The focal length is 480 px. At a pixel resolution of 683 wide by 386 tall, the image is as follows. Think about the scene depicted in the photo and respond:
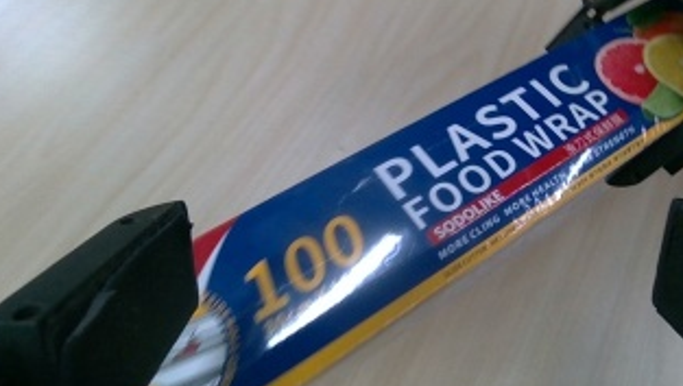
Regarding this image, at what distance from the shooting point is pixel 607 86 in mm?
164

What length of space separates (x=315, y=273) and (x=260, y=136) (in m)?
0.159

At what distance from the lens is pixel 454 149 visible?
15.4cm

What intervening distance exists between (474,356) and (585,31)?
160 millimetres

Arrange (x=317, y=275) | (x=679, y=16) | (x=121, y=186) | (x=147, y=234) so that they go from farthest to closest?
(x=121, y=186)
(x=679, y=16)
(x=317, y=275)
(x=147, y=234)

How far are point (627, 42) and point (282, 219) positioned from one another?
14.5 centimetres

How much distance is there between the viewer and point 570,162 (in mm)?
153

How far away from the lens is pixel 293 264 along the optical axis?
13.1cm

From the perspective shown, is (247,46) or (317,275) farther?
(247,46)

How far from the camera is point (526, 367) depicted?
0.763ft

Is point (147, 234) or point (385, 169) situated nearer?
point (147, 234)

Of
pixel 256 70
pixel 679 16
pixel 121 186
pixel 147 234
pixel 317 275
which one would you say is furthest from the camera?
pixel 256 70

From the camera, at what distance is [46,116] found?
0.941 ft

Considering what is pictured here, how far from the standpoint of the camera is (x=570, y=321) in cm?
24.0

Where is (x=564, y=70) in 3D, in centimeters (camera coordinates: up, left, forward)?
(4.5, -8.1, 16.7)

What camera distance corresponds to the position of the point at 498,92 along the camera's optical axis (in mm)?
163

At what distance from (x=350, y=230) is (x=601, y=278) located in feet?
0.595

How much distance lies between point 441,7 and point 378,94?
8.4 centimetres

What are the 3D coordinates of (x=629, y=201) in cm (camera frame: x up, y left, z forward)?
(-0.5, -16.8, 26.3)

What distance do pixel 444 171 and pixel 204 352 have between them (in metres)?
0.087

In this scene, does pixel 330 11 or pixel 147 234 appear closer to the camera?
pixel 147 234

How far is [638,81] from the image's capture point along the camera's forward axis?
6.48 inches

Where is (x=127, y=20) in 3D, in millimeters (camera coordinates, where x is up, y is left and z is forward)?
(111, 137, 313)
